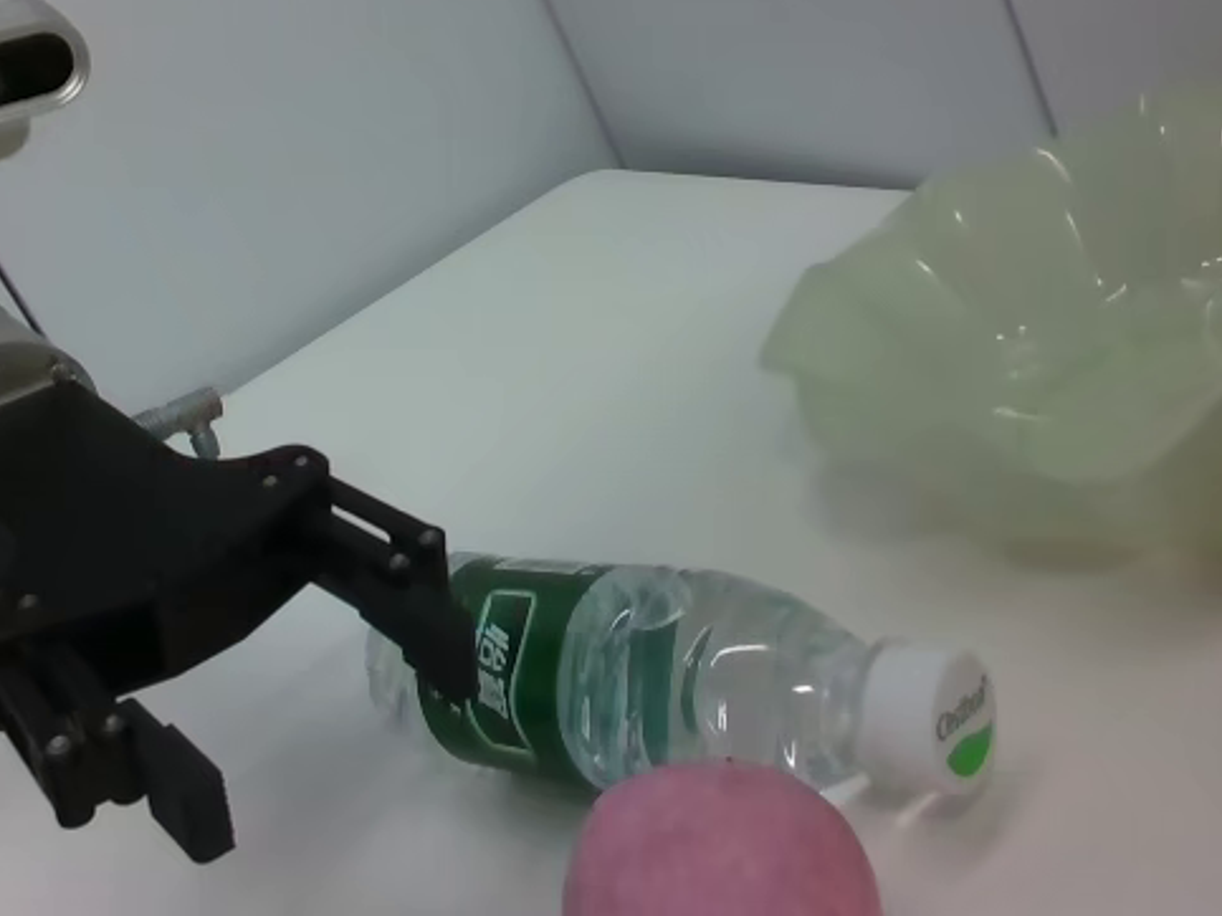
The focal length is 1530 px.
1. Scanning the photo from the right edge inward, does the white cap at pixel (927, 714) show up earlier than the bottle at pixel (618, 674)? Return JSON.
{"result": "yes"}
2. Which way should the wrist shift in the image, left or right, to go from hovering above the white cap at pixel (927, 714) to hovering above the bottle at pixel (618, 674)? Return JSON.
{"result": "left"}
